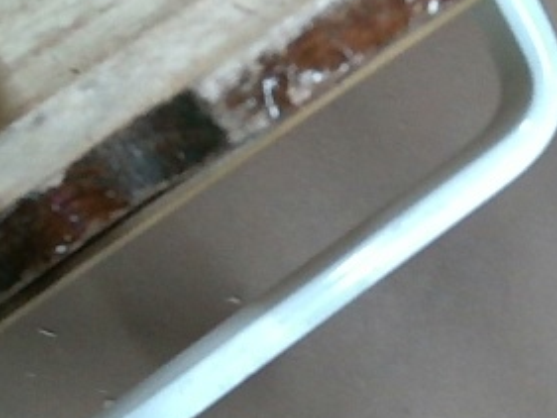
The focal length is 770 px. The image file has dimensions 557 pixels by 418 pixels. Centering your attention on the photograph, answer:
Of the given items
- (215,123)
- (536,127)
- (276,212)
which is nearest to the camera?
(215,123)

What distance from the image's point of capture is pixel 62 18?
5.65 inches

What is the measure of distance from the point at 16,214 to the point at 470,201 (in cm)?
7.3

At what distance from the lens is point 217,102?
92 millimetres

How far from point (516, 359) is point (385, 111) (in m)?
0.105

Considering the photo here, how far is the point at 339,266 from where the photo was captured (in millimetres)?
126

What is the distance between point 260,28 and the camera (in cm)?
9.5

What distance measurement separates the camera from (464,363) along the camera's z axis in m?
0.277

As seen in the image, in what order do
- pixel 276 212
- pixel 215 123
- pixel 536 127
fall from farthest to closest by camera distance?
pixel 276 212 > pixel 536 127 > pixel 215 123

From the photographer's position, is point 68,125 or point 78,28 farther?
point 78,28

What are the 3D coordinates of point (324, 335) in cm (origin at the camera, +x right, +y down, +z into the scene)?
(1.7, 4.5, 27.1)

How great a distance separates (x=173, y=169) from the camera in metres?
0.094

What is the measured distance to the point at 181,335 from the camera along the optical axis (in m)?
0.264

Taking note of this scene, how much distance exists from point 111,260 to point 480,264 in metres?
0.131

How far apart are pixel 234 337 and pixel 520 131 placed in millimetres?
60

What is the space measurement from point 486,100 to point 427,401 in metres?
0.113

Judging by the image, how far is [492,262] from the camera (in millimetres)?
278

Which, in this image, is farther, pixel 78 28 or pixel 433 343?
pixel 433 343

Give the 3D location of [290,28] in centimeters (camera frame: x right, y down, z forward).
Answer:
(0.2, -2.1, 9.2)

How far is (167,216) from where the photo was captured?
26.4 centimetres

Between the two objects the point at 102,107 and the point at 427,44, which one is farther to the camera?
the point at 427,44

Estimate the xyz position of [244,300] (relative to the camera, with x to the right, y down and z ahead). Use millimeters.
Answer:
(-11, 32, 267)
